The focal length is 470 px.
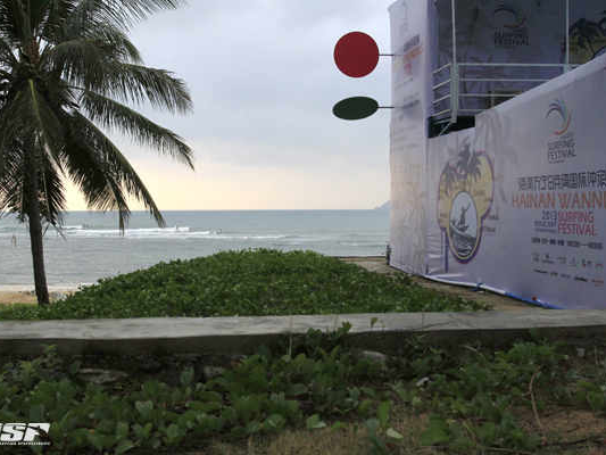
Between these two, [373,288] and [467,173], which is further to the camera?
[467,173]

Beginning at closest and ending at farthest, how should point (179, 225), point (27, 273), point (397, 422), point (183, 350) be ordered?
point (397, 422)
point (183, 350)
point (27, 273)
point (179, 225)

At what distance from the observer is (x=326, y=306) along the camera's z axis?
421 cm

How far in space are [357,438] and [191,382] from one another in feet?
3.13

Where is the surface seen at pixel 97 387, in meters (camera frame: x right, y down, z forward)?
(-0.99, 0.77, 2.26)

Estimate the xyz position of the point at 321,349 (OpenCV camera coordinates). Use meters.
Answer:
(0.09, 0.64, 2.48)

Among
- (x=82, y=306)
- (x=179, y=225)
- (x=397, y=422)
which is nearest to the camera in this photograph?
(x=397, y=422)

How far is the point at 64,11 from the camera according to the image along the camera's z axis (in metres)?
8.65

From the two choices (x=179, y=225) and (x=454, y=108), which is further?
(x=179, y=225)

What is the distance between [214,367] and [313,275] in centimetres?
371

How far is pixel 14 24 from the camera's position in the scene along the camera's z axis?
7976 mm

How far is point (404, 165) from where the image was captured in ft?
33.1

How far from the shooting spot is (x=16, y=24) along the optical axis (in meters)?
7.90

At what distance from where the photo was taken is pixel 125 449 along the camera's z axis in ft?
5.75

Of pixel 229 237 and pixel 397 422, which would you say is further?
pixel 229 237

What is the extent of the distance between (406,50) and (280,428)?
916 cm

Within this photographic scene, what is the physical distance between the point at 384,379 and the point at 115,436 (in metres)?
1.38

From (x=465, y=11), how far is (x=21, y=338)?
942 centimetres

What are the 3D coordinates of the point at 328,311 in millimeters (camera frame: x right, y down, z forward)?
(194, 654, 3710)

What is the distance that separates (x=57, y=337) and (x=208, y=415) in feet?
3.48

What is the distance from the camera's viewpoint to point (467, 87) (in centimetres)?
926

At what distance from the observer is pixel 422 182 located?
9295 mm

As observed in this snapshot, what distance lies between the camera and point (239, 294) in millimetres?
4765
